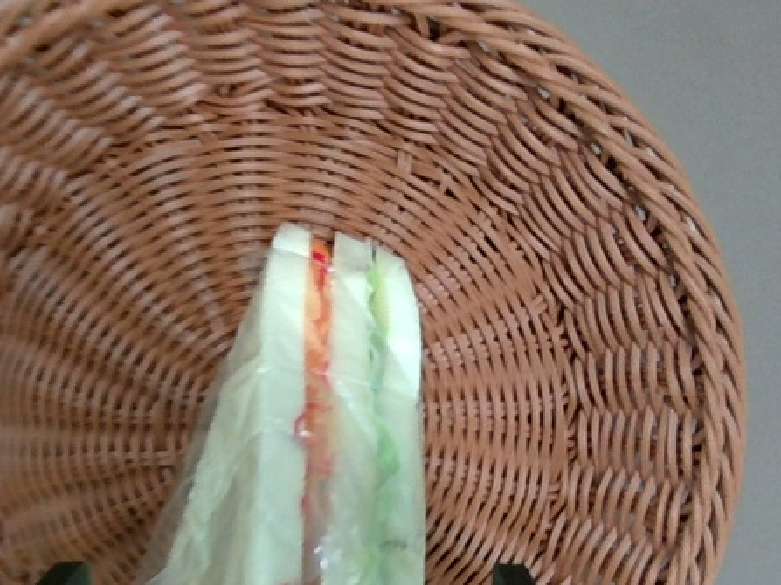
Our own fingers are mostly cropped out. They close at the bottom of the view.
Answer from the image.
The basket @ (x=34, y=243) on the left side of the tool?
(A) No
(B) Yes

B

Depth estimate for the basket @ (x=34, y=243), please.
(A) 240 mm
(B) 387 mm

A

